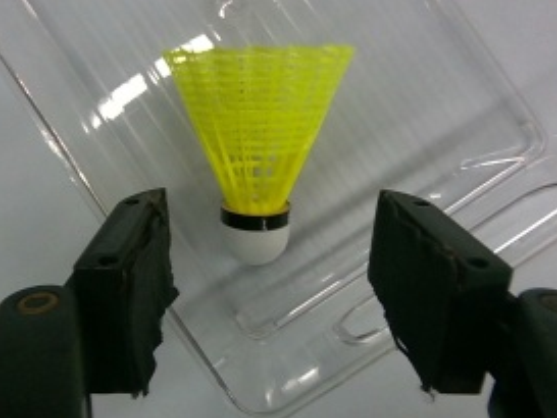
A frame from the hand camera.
What's nearer the camera in this picture, the yellow plastic shuttlecock at (262, 139) or point (203, 39)?
The yellow plastic shuttlecock at (262, 139), by the look of it.

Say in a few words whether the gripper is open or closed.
It is open.

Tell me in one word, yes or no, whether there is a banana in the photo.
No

Determine whether point (362, 15) is located at a distance greater than 0.14 meters from the camera.
Yes

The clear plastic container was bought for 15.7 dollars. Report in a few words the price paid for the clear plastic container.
15.7 dollars

I want to know how far point (284, 105) is from the camera.
About 0.155 meters from the camera.

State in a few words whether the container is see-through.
Yes, it's transparent.

What's the range from the camera to point (66, 176)?
Roughly 0.187 meters.

